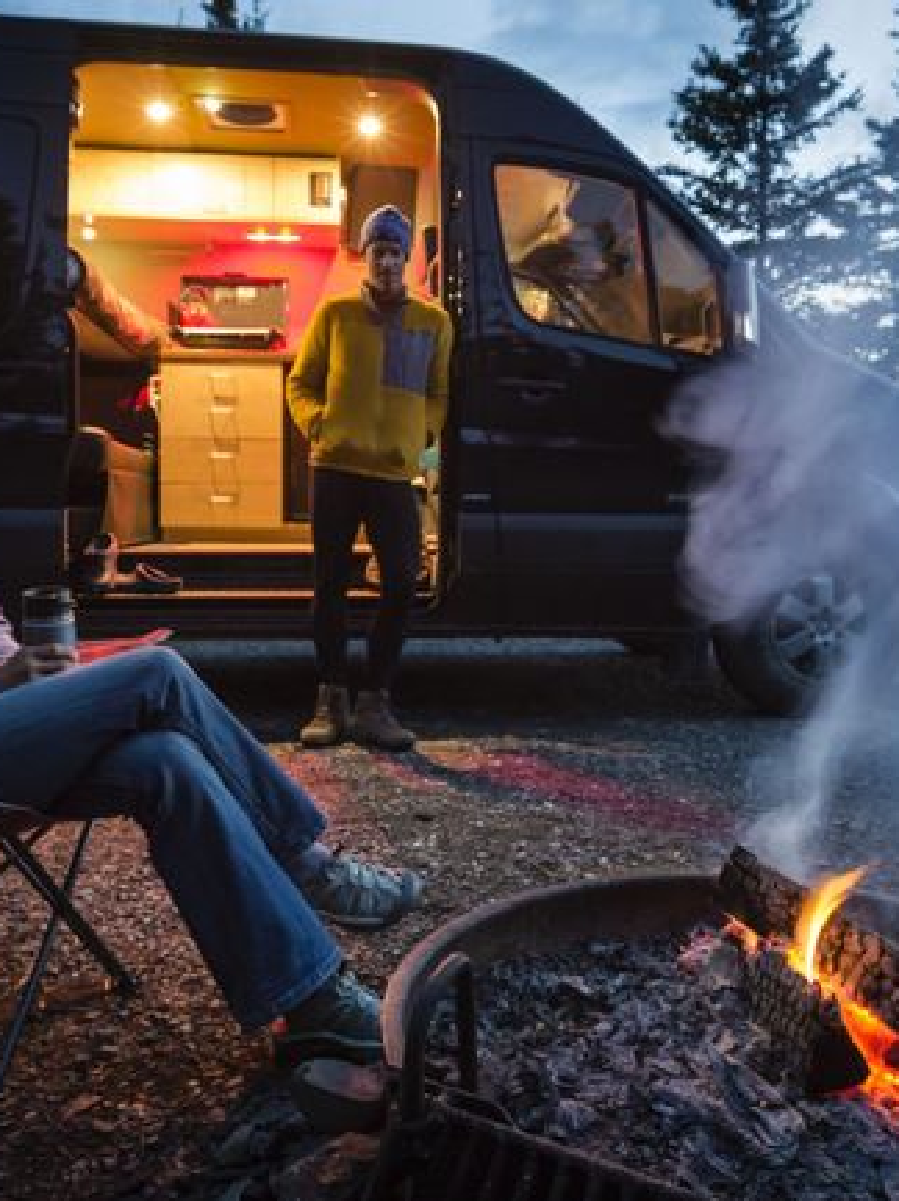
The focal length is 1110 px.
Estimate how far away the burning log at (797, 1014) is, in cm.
164.9
